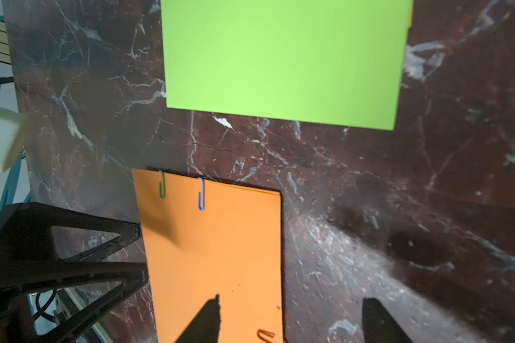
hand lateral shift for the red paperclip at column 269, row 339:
Left 1.3 cm.
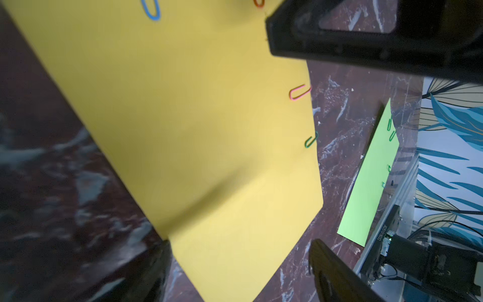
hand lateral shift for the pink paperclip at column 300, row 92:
Right 5.1 cm.
